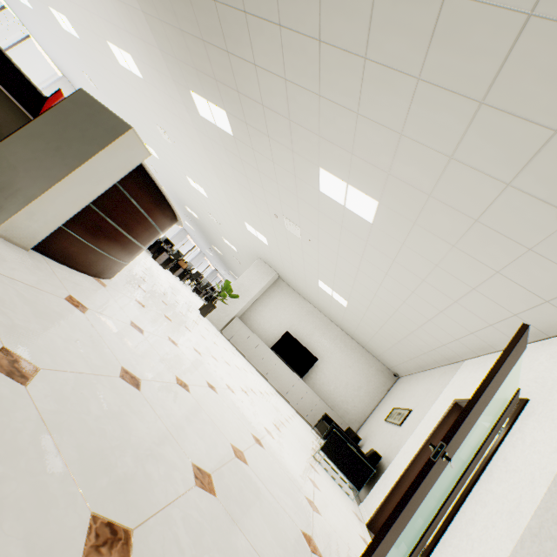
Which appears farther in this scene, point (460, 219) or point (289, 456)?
point (289, 456)

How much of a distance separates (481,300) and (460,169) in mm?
1882

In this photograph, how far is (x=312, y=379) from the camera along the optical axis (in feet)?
30.4

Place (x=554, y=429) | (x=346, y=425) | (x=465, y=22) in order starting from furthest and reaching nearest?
(x=346, y=425), (x=554, y=429), (x=465, y=22)

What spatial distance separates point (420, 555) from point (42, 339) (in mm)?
3338

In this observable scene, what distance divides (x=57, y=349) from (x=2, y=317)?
0.27 meters

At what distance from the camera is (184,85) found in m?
5.00

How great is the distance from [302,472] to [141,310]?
2.73 metres

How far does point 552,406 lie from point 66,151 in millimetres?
4443

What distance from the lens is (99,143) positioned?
2094 mm

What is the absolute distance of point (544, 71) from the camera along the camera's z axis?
5.42 feet

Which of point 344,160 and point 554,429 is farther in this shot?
point 344,160

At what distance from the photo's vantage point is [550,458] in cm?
202

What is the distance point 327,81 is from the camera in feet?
9.11

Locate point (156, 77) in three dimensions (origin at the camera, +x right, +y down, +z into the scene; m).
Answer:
(-2.46, -4.04, 5.61)

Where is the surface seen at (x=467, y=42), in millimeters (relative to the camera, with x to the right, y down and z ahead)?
(1225, -1530, 1803)

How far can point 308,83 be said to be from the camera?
9.72 feet

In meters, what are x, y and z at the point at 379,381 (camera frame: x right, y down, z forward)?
(3.27, 3.32, 8.98)

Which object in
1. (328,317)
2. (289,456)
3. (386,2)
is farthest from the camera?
(328,317)

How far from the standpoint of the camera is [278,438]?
3707mm

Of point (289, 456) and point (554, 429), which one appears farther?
point (289, 456)

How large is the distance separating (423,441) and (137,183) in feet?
16.1

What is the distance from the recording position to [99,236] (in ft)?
8.45
